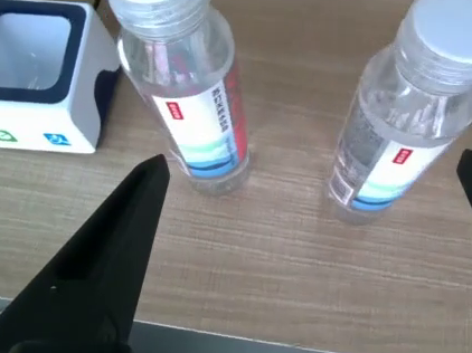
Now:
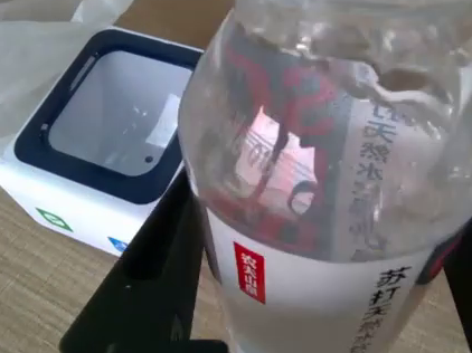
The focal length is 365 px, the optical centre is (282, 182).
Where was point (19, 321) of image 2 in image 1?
[2, 203]
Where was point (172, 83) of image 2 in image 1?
[53, 30]
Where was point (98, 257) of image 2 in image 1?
[41, 155]
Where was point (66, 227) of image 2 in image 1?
[12, 139]
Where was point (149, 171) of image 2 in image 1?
[55, 83]
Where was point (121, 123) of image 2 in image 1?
[26, 61]
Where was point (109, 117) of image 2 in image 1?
[16, 60]
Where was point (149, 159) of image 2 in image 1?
[52, 78]
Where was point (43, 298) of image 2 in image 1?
[13, 188]
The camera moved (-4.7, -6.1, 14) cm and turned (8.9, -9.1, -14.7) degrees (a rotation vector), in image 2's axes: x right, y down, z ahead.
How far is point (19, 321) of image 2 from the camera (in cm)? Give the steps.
Same point in image 1: (2, 203)
Lens distortion: small
With the camera's turn undone = (2, 203) rotated by (-8.9, 9.1, 14.7) degrees = (80, 197)
Parallax in y = 197 - 321 = -124 px
Pixels from centre = 197 - 182 = 15 px
Depth = (focal length × move down - pixels from centre × move ahead) / parallax = (365 × (-6.1) - 15 × 14) / (-124) = (-2226.5 - 210) / (-124) = -2436.5 / (-124) = 19.6 cm
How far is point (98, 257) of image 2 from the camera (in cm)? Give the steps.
Same point in image 1: (41, 155)
Lens distortion: small
With the camera's turn undone = (41, 155) rotated by (-8.9, 9.1, 14.7) degrees = (125, 163)
Parallax in y = 163 - 257 = -94 px
Pixels from centre = 163 - 182 = -19 px
Depth = (focal length × move down - pixels from centre × move ahead) / parallax = (365 × (-6.1) - (-19) × 14) / (-94) = (-2226.5 - (-266)) / (-94) = -1960.5 / (-94) = 20.9 cm
